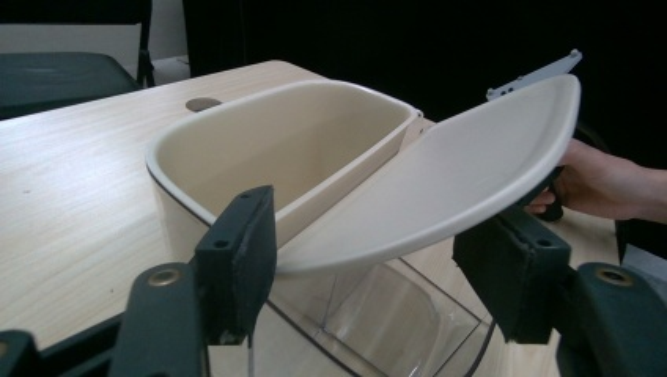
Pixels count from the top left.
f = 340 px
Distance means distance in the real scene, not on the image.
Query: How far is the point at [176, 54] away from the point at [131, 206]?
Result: approximately 175.9 cm
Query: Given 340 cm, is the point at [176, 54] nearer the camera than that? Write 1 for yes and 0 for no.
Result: 1
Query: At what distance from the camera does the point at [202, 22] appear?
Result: approximately 127.3 cm
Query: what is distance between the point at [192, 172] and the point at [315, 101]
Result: approximately 9.7 cm
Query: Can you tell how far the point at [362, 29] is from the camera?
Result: approximately 102.5 cm
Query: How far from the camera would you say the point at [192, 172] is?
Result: approximately 16.5 cm
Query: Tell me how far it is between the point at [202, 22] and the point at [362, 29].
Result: approximately 64.7 cm
